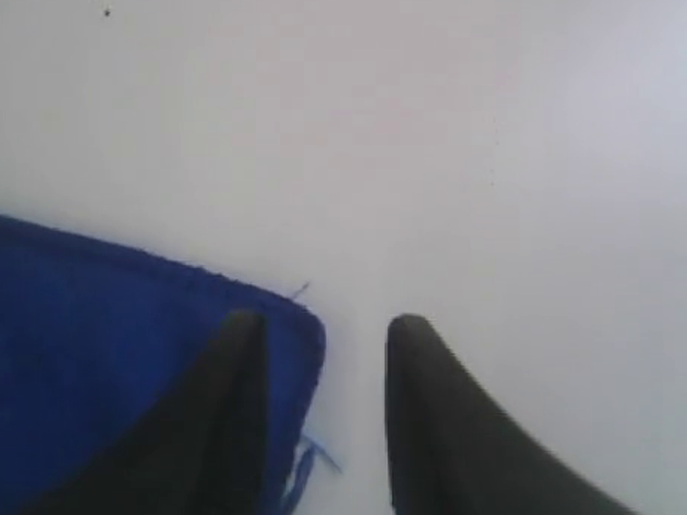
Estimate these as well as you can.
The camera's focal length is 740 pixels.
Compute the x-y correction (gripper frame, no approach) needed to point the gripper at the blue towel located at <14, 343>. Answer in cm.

left 7.0 centimetres, down 2.4 centimetres

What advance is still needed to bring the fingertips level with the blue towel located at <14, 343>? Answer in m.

0.044 metres

